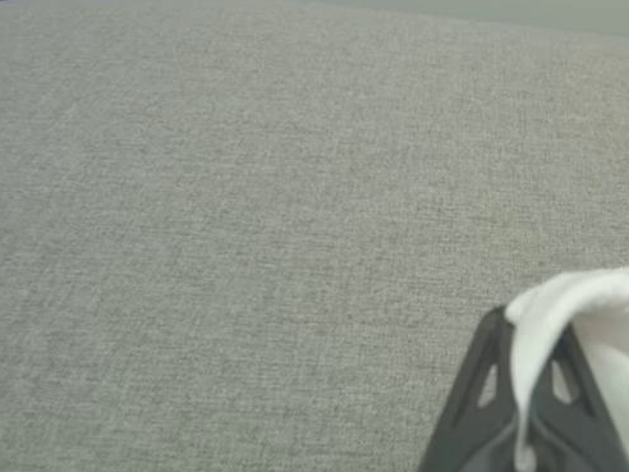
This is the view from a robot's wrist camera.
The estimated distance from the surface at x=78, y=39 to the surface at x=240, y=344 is twenty-four centimetres.
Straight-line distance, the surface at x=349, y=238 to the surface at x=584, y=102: fifteen centimetres.
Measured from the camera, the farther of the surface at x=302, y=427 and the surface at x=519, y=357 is the surface at x=302, y=427.
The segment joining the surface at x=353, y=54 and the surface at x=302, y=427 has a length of twenty-two centimetres.
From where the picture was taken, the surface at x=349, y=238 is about twenty-three centimetres away.
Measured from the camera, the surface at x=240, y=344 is twenty-one centimetres away.
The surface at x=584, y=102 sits twenty-nine centimetres from the camera.
